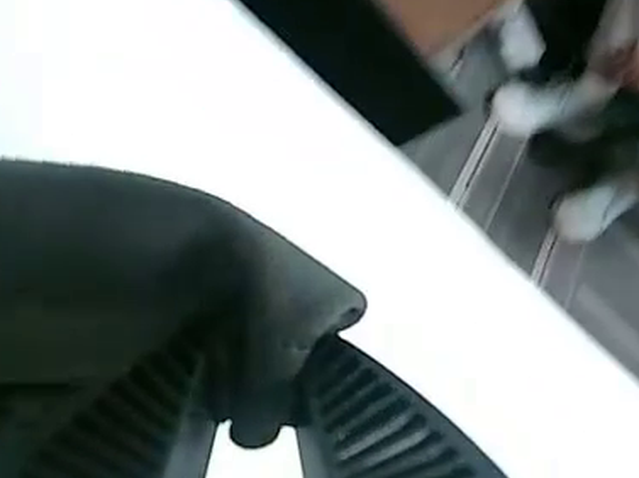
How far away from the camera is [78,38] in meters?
0.340

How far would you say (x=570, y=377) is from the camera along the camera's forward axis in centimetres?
42.4

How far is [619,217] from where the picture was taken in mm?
1666

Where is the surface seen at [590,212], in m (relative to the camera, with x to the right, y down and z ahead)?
(0.532, -0.052, 1.515)

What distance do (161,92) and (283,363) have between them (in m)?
0.252

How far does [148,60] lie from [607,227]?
144.8 centimetres

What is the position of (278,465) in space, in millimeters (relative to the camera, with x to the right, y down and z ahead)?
(-17, 93, 318)

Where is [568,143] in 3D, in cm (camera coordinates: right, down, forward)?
(51.2, -19.7, 158.0)

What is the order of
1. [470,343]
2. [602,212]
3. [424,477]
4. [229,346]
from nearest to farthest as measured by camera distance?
[424,477] → [229,346] → [470,343] → [602,212]

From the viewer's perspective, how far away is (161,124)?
34.6cm

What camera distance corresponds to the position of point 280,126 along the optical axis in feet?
1.252

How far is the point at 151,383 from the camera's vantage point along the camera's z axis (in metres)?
0.111

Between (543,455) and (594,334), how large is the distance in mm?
1177

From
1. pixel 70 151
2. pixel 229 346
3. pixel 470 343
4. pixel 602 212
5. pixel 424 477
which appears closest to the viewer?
pixel 424 477

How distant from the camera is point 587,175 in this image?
5.286 ft

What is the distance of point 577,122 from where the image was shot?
1535 millimetres

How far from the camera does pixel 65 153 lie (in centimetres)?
31.7

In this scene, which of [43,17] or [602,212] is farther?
[602,212]

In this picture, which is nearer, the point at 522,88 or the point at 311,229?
the point at 311,229

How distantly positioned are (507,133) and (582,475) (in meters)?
1.243

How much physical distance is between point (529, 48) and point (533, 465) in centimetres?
132.9

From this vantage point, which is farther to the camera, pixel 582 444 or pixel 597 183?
pixel 597 183
